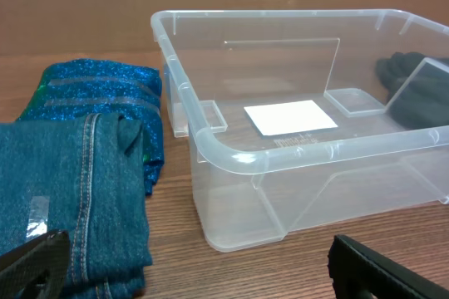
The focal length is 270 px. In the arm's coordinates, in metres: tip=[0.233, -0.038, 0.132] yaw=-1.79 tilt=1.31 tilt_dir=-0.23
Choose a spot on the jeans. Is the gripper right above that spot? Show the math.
Jeans: at (14, 191)
Spot straight below the gripper: below the image
Gap right in the image ≈ -0.140 m
Gap up in the image ≈ 0.086 m
Image right, in the arm's axes = (cos(yaw), sin(yaw)) = (cos(-1.79), sin(-1.79)) = (-0.217, -0.976)
Image up, in the arm's axes = (-sin(yaw), cos(yaw)) = (0.976, -0.217)
Move = gap right × image right + gap up × image up = -0.140 × (-0.217, -0.976) + 0.086 × (0.976, -0.217) = (0.114, 0.118) m
Target = tip + move = (0.233, -0.038) + (0.114, 0.118) = (0.347, 0.080) m
Length of the move = √(0.114² + 0.118²) = 0.164 m
Lined up (within 0.02 m)? 0.164 ≥ 0.02, so no
